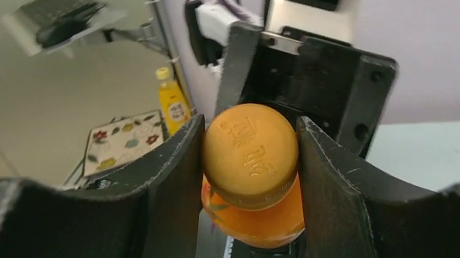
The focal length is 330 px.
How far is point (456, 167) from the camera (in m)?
0.68
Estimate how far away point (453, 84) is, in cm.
81.1
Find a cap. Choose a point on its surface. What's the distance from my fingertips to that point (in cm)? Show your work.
Where the fingertips would meet: at (252, 121), depth: about 14.9 cm
Cap: at (249, 148), depth: about 12.3 cm
Ahead = object depth - fingertip depth = 12.3 - 14.9 = -2.6 cm
Right of the fingertips: about -0.1 cm
Down from the fingertips: about 0.7 cm
Straight-line distance = sqrt(ahead^2 + right^2 + down^2) = sqrt((-2.6)^2 + (-0.1)^2 + 0.7^2) = 2.7 cm
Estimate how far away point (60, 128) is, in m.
1.22
